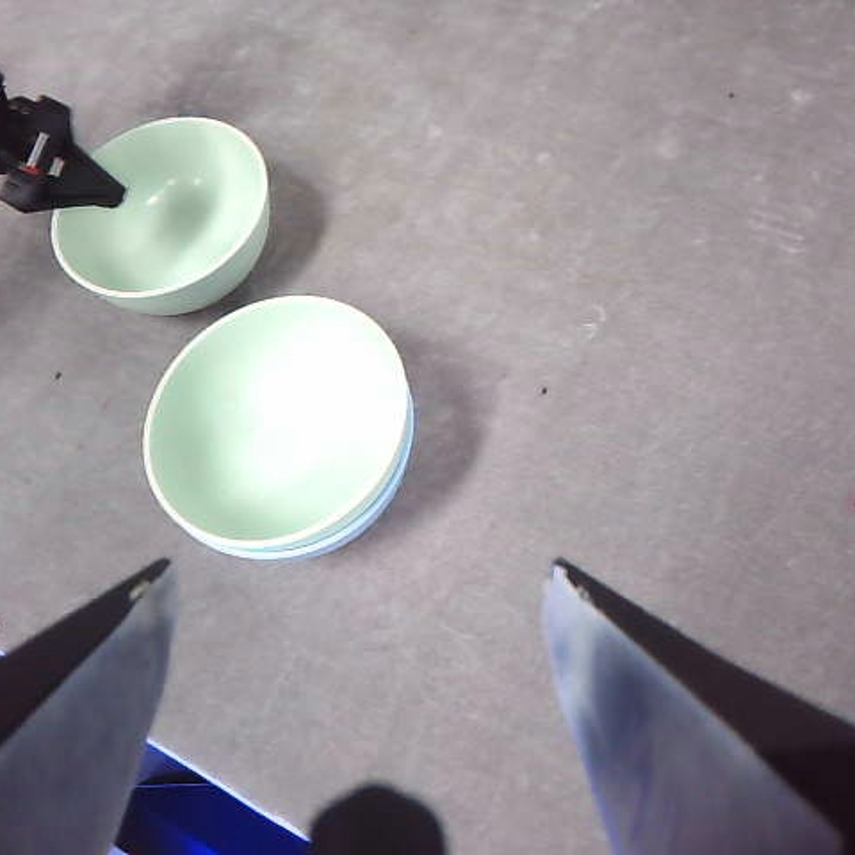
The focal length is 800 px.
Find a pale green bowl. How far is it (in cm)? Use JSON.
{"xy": [275, 423], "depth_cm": 45.5}
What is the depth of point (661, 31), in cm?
54.1
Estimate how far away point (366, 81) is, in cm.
57.3
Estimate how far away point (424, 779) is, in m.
0.370
